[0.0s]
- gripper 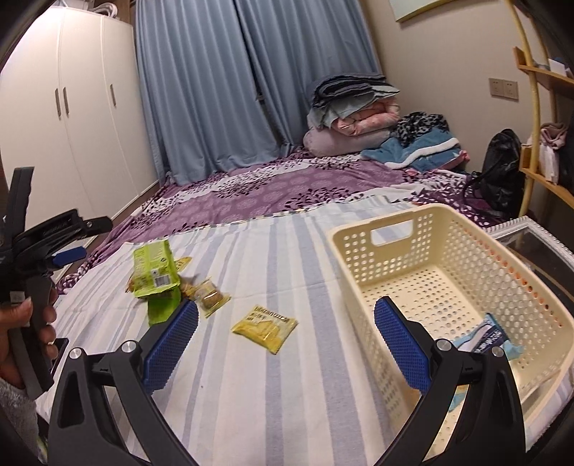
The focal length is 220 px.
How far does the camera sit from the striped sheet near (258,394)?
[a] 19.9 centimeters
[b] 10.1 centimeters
a
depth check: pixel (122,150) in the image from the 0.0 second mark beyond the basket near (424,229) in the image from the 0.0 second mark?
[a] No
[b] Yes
b
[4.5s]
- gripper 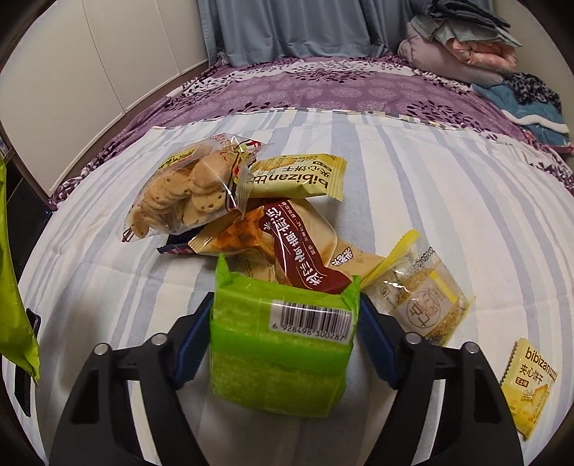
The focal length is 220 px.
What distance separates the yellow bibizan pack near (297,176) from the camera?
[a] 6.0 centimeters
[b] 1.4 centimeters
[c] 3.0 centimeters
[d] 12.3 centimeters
d
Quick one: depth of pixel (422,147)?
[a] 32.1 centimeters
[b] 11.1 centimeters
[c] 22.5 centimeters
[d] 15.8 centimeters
c
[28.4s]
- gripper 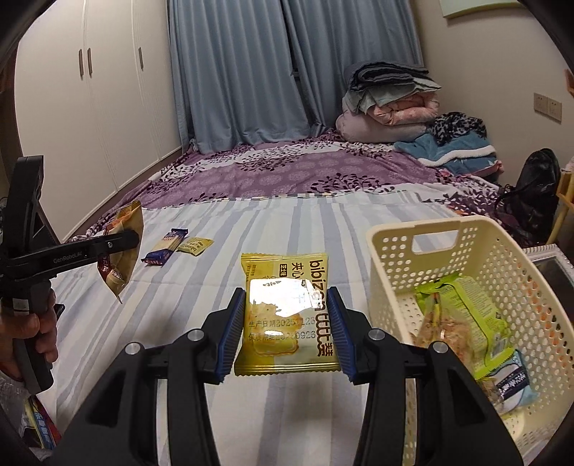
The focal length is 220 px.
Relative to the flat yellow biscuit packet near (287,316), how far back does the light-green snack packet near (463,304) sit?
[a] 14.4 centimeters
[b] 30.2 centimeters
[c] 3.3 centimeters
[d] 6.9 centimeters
d
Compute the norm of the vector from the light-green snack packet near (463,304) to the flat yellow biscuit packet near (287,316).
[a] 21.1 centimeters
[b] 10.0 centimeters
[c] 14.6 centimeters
a
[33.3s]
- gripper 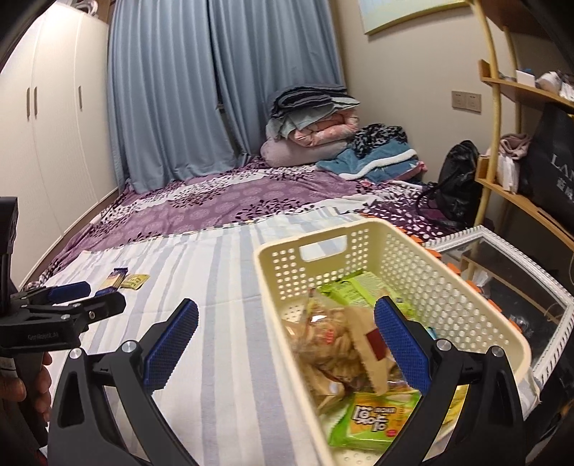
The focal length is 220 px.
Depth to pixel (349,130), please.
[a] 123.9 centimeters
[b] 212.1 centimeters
a
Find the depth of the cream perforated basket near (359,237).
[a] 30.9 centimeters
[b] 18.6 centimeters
a
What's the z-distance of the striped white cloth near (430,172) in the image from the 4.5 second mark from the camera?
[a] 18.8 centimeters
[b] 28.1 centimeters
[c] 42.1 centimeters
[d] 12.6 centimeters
a
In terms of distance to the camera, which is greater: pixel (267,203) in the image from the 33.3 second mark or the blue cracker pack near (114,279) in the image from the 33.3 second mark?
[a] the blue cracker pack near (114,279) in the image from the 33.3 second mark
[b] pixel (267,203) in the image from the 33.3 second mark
b
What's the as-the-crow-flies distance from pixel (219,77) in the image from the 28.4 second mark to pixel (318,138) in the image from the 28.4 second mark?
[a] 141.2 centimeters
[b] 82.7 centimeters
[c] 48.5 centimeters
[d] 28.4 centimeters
b
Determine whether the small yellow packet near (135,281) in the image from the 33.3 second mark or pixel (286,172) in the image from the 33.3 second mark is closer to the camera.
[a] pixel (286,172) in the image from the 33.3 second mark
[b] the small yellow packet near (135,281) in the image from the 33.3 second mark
b
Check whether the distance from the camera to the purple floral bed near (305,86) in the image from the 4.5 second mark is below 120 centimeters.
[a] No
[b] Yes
b
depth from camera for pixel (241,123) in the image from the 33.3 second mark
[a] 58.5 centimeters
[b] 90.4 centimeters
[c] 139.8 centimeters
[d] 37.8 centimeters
c
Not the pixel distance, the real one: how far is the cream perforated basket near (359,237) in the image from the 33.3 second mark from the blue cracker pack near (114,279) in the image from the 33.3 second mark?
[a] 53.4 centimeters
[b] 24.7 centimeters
a
